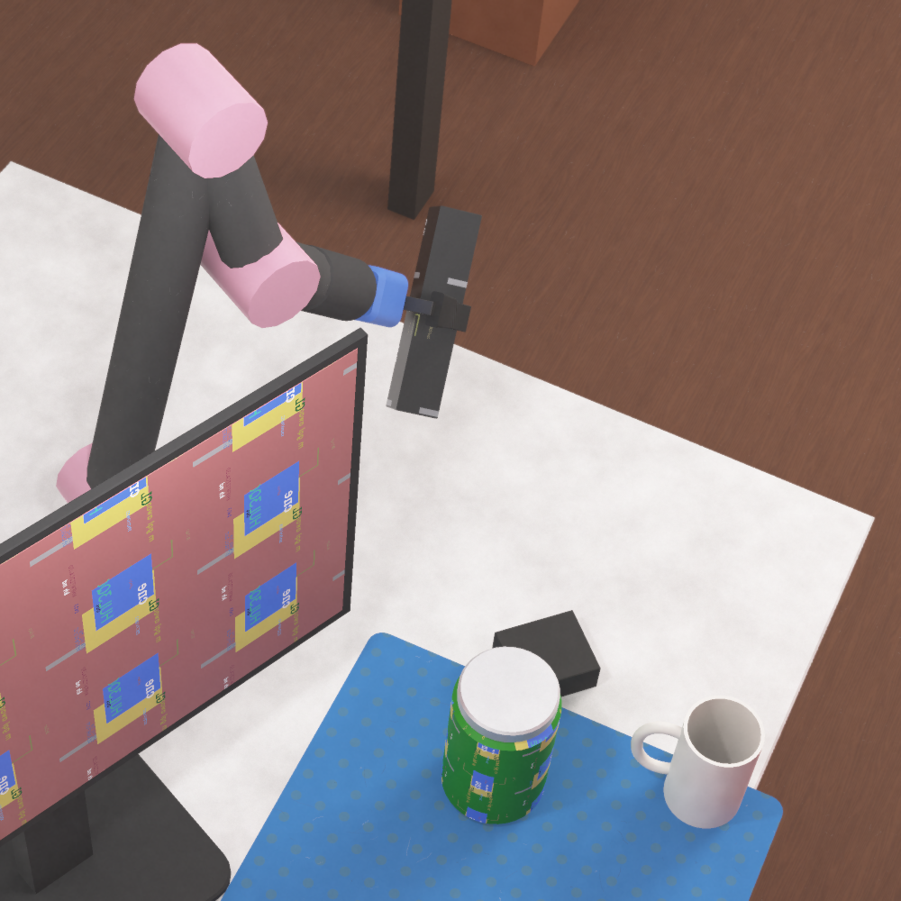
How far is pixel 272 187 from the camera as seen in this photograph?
335.6 centimetres

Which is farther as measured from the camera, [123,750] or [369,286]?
[369,286]

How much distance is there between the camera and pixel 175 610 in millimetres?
1516

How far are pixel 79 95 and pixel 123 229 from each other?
1.384 meters

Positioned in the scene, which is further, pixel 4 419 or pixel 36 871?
pixel 4 419

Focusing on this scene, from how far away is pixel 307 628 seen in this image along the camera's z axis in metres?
1.686

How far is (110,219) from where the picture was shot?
7.040 ft

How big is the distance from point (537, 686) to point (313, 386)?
367mm

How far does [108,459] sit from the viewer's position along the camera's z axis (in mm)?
1742

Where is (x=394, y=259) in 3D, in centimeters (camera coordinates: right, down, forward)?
(-8.7, -29.5, 328.4)

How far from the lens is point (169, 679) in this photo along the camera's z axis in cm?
158.2

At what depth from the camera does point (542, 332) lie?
3.217 m

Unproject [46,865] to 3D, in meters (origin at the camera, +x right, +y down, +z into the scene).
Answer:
(-0.317, 0.325, 1.671)

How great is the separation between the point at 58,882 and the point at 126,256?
681mm

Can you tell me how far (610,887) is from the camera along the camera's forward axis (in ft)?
5.718

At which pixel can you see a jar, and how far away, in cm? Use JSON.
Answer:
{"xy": [501, 734], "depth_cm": 165.2}

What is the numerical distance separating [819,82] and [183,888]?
7.490 feet

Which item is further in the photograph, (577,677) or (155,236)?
(577,677)

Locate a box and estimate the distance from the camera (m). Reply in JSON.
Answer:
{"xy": [420, 338], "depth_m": 1.900}
